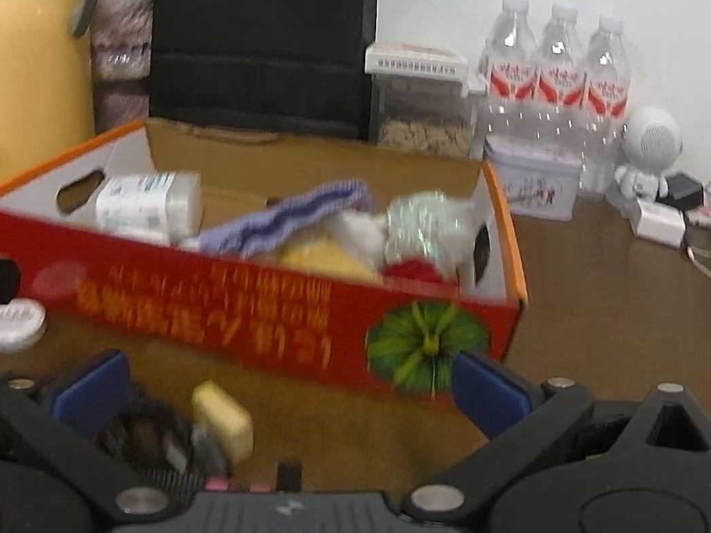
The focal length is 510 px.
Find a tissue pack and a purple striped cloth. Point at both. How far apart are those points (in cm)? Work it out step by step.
Tissue pack: at (152, 200), depth ≈ 36.1 cm
Purple striped cloth: at (287, 214), depth ≈ 25.9 cm
Gap across the image ≈ 10.1 cm
Depth gap = 36.1 - 25.9 = 10.2 cm
Total distance = √(gap across the image² + depth gap²) = √(10.1² + 10.2²) = 14.4 cm
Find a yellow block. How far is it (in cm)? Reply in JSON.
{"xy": [224, 419], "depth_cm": 20.2}
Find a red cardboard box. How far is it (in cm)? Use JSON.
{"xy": [226, 312], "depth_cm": 24.8}
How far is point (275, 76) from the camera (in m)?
0.525
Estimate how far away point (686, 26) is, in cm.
45.4
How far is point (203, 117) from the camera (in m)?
0.566
